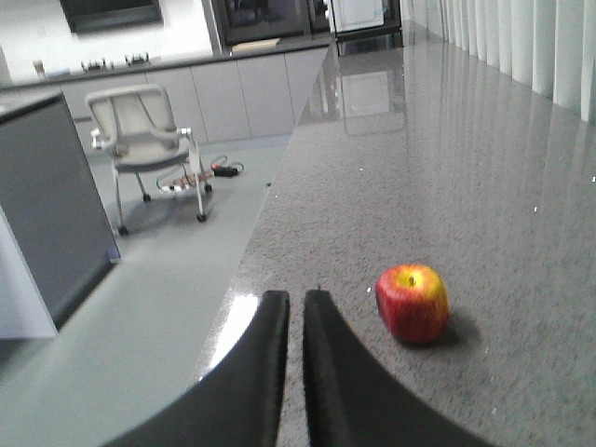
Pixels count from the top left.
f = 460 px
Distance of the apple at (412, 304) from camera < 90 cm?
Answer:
Yep.
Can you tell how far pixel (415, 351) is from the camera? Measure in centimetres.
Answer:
45.1
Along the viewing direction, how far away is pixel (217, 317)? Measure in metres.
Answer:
0.553
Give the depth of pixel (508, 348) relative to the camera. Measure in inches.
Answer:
17.2
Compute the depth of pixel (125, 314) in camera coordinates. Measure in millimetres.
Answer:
2075
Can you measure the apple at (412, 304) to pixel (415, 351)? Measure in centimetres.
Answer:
5.6
